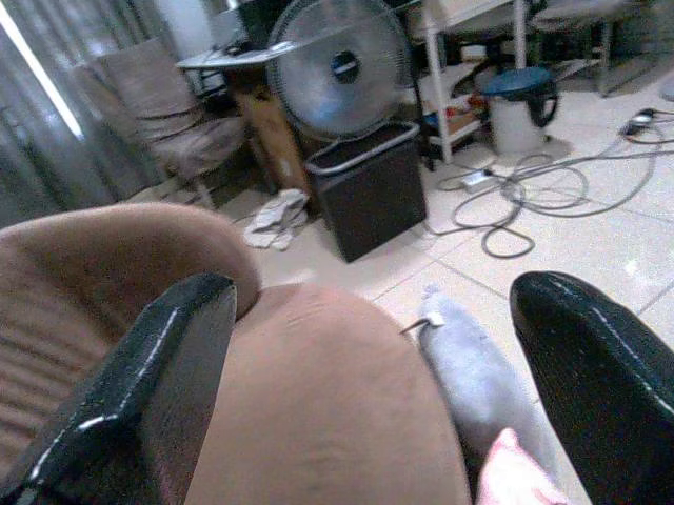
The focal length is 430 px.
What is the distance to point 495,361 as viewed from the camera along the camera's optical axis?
0.655 metres

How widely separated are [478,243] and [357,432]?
1.018 meters

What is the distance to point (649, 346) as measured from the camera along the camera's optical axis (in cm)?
6.8

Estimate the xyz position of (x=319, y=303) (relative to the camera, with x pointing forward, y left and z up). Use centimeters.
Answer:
(81.7, 3.3, -9.5)

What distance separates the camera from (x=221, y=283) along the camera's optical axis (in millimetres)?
98

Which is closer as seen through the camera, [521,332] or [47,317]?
[521,332]

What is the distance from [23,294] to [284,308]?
0.415 m

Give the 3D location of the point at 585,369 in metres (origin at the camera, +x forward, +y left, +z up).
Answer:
(0.075, -0.043, -0.020)

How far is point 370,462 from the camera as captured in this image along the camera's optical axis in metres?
0.517

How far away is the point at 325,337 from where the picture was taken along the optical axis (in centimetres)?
71.4

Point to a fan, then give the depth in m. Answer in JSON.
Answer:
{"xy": [339, 68], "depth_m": 1.335}

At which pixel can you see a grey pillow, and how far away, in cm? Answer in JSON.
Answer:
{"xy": [474, 368], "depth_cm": 62.3}

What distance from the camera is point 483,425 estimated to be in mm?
570

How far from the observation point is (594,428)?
0.242 feet

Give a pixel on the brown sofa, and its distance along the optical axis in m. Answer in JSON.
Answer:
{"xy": [317, 400], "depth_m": 0.604}

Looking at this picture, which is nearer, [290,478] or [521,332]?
[521,332]

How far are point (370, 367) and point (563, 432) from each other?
0.575 m

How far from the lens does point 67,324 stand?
0.687 meters

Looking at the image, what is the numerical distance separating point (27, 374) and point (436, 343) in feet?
1.964

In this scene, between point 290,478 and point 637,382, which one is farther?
point 290,478
